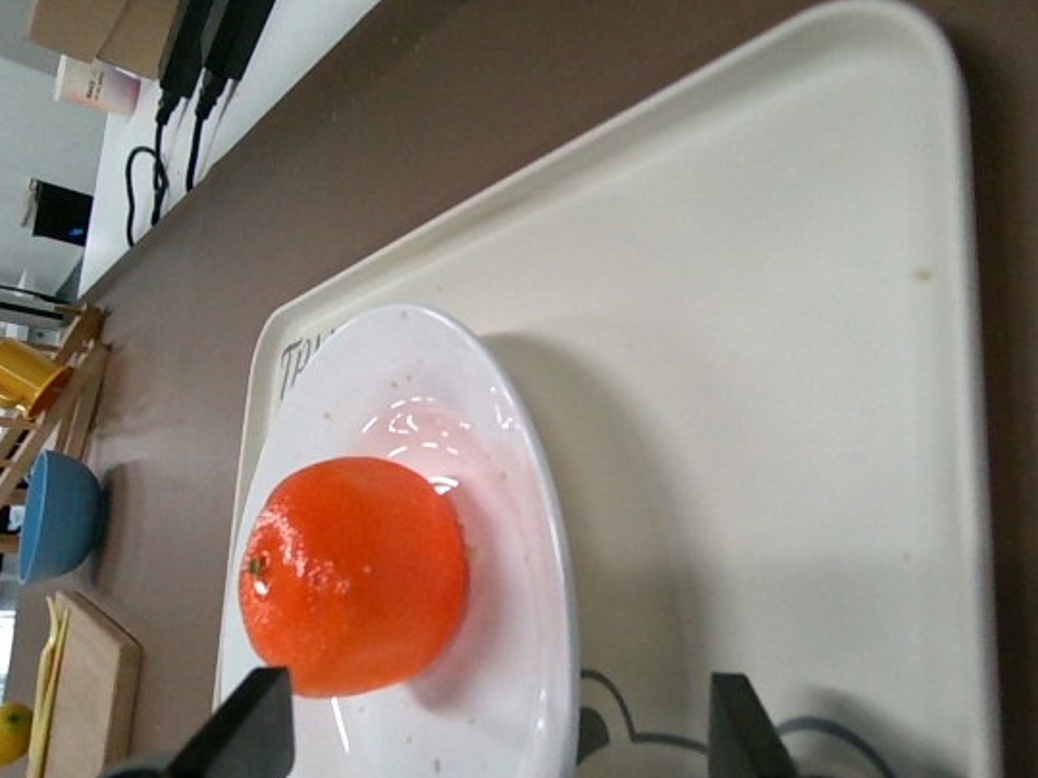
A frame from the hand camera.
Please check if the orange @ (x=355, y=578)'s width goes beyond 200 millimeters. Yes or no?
no
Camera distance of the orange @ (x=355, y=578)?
roughly 21.0 centimeters
